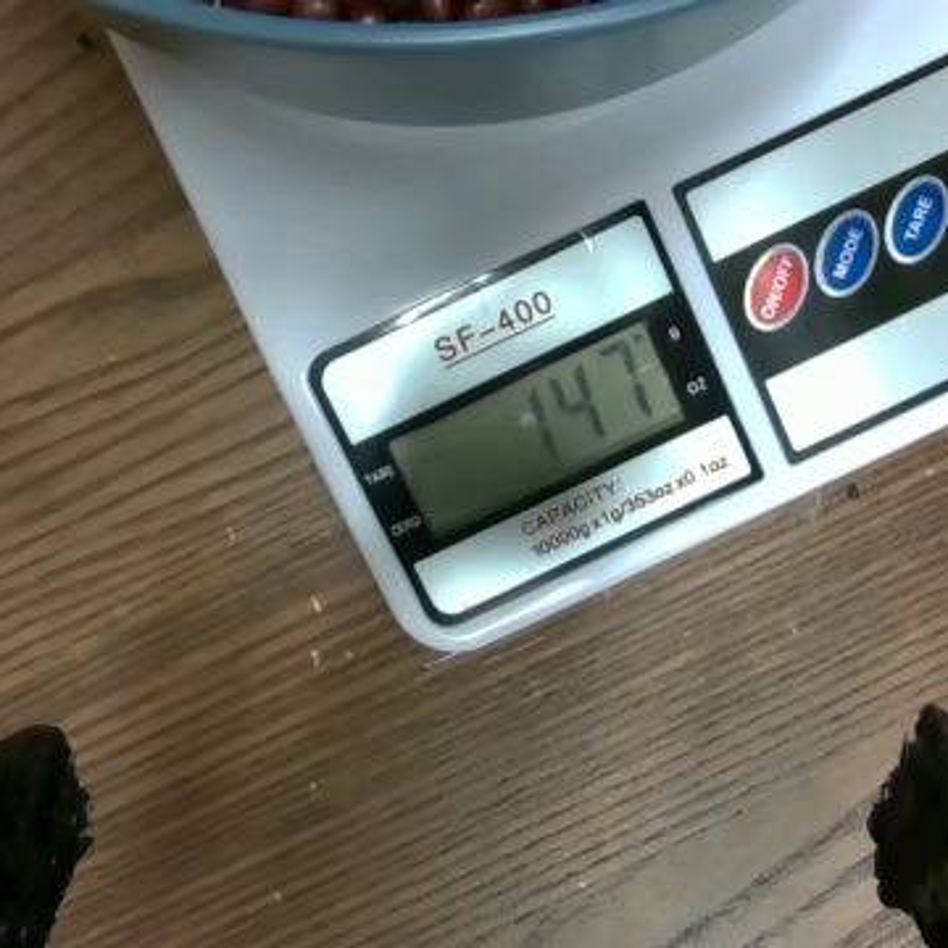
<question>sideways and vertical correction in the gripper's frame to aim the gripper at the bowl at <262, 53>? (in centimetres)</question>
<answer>2.1cm to the left, 7.3cm up</answer>
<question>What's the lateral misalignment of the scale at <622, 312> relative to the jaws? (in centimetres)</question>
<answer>2.3cm to the right</answer>
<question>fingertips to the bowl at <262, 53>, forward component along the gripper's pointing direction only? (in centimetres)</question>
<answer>around 1.7cm</answer>
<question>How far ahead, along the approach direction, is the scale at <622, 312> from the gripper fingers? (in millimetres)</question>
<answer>around 83mm</answer>
